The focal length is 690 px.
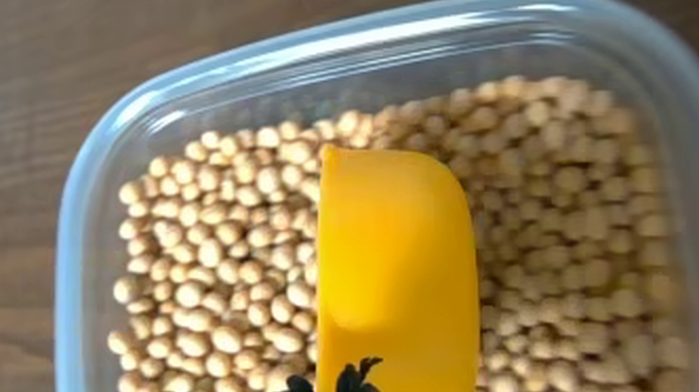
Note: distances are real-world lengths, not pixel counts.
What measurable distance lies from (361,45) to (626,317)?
8.5 centimetres

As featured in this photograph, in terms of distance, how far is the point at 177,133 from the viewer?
0.188 metres

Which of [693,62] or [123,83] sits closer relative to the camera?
[693,62]

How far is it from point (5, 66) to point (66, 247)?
0.529ft

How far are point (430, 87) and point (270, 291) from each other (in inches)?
2.64

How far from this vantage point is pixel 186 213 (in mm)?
189

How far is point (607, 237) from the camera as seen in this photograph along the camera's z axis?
0.158 m

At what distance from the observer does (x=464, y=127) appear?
0.583 feet

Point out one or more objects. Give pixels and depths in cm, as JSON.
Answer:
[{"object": "yellow scoop", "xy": [394, 283], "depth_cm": 12.0}, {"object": "tub", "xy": [97, 207], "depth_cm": 18.4}]

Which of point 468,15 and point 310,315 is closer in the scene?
point 468,15

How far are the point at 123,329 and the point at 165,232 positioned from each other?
2.9 cm

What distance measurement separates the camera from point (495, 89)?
0.566 ft

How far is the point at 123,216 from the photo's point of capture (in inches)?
7.38

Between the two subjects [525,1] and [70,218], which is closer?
[525,1]

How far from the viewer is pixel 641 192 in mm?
155

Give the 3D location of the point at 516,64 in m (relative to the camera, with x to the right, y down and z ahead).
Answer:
(0.040, -0.031, 0.165)

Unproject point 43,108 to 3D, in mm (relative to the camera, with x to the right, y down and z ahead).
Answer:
(-133, -38, 288)

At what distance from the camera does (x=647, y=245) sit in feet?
0.506
